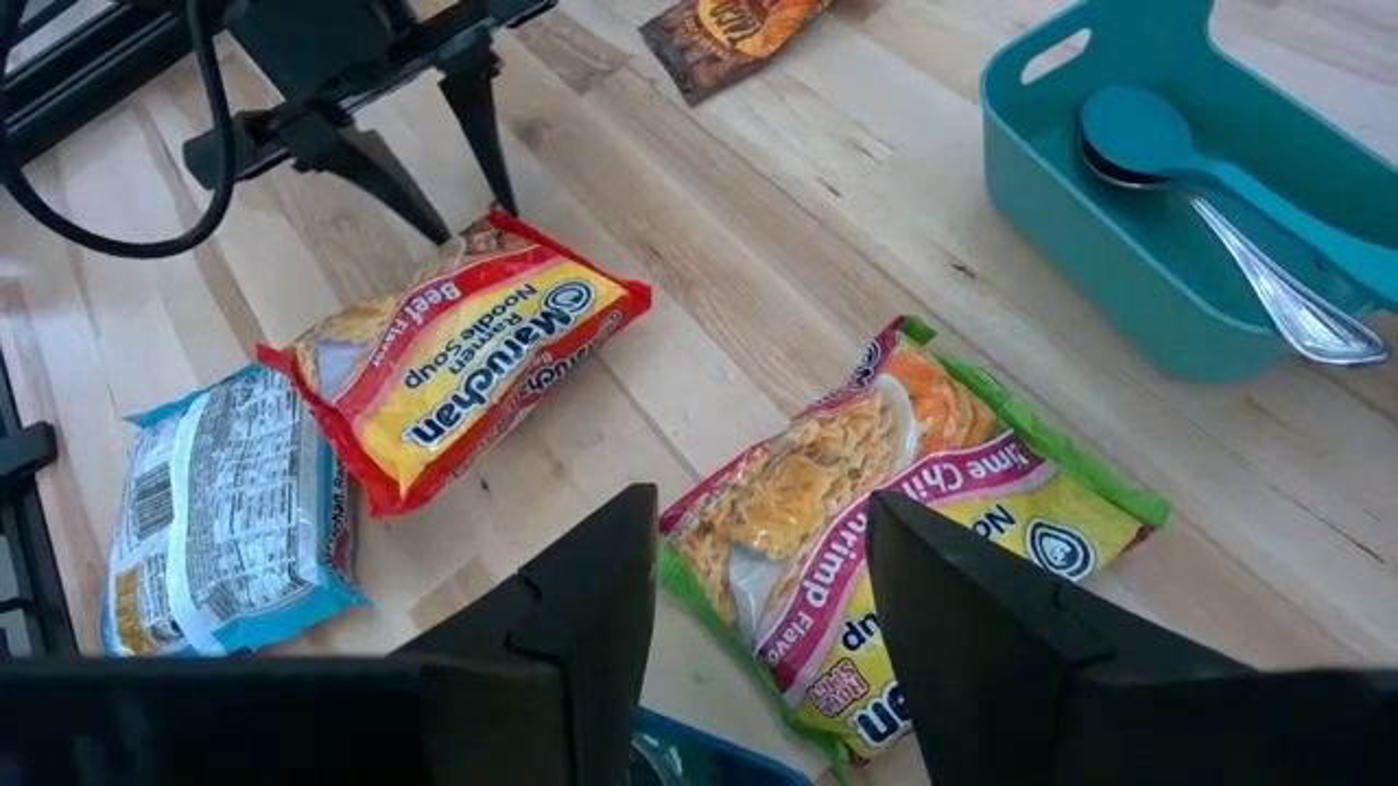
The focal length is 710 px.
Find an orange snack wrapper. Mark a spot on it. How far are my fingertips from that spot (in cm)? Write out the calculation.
Where the fingertips would meet: at (768, 515), depth ≈ 10.9 cm
Orange snack wrapper: at (424, 370), depth ≈ 29.1 cm
Forward = object depth - fingertip depth = 29.1 - 10.9 = 18.2 cm
Right of the fingertips ≈ -12.3 cm
Down from the fingertips ≈ -2.9 cm
Distance = sqrt(forward^2 + right^2 + down^2) = sqrt(18.2^2 + (-12.3)^2 + (-2.9)^2) = 22.2 cm
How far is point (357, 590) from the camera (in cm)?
30.1
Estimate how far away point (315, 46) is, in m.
0.261
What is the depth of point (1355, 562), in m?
0.236
